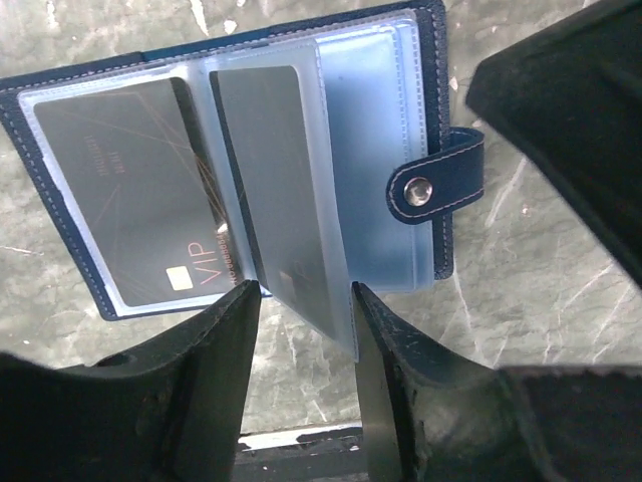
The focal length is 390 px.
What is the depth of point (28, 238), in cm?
16.5
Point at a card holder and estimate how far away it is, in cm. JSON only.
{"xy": [291, 158], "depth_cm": 11.4}
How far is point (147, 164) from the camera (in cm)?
14.3
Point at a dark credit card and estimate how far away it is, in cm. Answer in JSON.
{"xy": [127, 148], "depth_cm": 14.0}
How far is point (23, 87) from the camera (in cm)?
13.4
